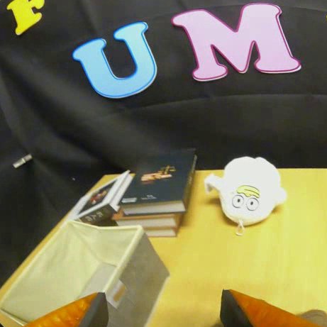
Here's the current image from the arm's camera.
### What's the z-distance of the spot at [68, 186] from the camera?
About 1190 millimeters from the camera.

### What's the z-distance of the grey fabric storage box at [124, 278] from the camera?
About 291 millimeters from the camera.

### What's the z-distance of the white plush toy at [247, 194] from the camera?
About 477 millimeters from the camera.

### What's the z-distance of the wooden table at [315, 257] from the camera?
About 347 millimeters from the camera.

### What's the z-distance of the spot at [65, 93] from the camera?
About 922 millimeters from the camera.

